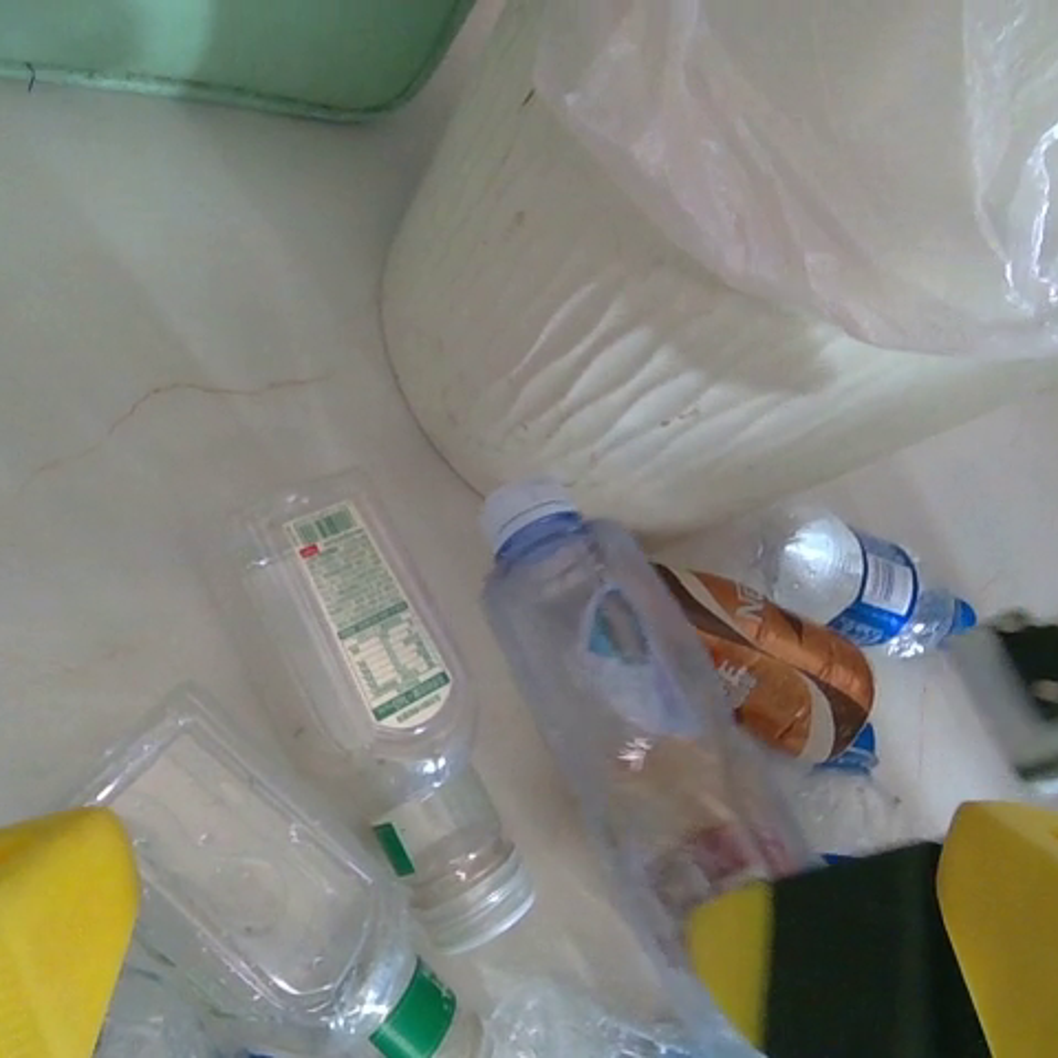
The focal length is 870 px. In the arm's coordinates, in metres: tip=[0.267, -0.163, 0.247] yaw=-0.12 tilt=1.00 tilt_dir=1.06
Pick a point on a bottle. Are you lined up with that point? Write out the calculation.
Bottle: at (272, 924)
Where the gripper would land if it went straight down: (205, 903)
Offset right in the picture ~ 0.019 m
Offset up in the picture ~ -0.005 m
Picture right, in the arm's axes = (cos(yaw), sin(yaw)) = (cos(-0.12), sin(-0.12)) = (0.993, -0.120)
Picture up, in the arm's axes = (-sin(yaw), cos(yaw)) = (0.120, 0.993)
Move = offset right * picture right + offset up * picture up = 0.019 * (0.993, -0.120) + (-0.005) * (0.120, 0.993) = (0.018, -0.007) m
Target = tip + move = (0.267, -0.163) + (0.018, -0.007) = (0.285, -0.170) m
Distance to move = sqrt(0.018**2 + (-0.007)**2) = 0.019 m
Lined up (within 0.02 m)? 0.019 < 0.02, so yes
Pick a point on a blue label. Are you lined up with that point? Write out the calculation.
Blue label: at (880, 611)
Where the gripper would land if it went straight down: (205, 903)
Offset right in the picture ~ 0.297 m
Offset up in the picture ~ 0.134 m
Picture right, in the arm's axes = (cos(yaw), sin(yaw)) = (cos(-0.12), sin(-0.12)) = (0.993, -0.120)
Picture up, in the arm's axes = (-sin(yaw), cos(yaw)) = (0.120, 0.993)
Move = offset right * picture right + offset up * picture up = 0.297 * (0.993, -0.120) + 0.134 * (0.120, 0.993) = (0.311, 0.097) m
Target = tip + move = (0.267, -0.163) + (0.311, 0.097) = (0.578, -0.066) m
Distance to move = sqrt(0.311**2 + 0.097**2) = 0.326 m
Lined up (within 0.02 m)? 0.326 >= 0.02, so no
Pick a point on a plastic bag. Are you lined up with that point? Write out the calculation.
Plastic bag: at (988, 177)
Where the gripper would land if it went straight down: (205, 903)
Offset right in the picture ~ 0.093 m
Offset up in the picture ~ 0.126 m
Picture right, in the arm's axes = (cos(yaw), sin(yaw)) = (cos(-0.12), sin(-0.12)) = (0.993, -0.120)
Picture up, in the arm's axes = (-sin(yaw), cos(yaw)) = (0.120, 0.993)
Move = offset right * picture right + offset up * picture up = 0.093 * (0.993, -0.120) + 0.126 * (0.120, 0.993) = (0.107, 0.114) m
Target = tip + move = (0.267, -0.163) + (0.107, 0.114) = (0.374, -0.049) m
Distance to move = sqrt(0.107**2 + 0.114**2) = 0.156 m
Lined up (within 0.02 m)? 0.156 >= 0.02, so no
